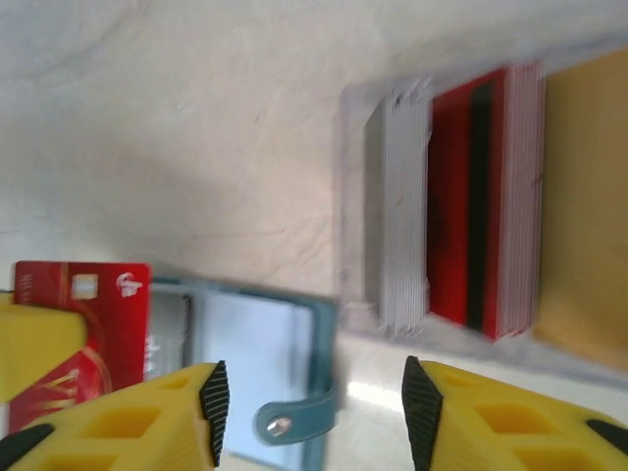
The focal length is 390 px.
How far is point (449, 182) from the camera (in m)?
0.143
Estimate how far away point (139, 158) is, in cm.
25.4
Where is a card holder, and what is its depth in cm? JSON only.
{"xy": [273, 338], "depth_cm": 21.7}
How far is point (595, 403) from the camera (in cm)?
16.8
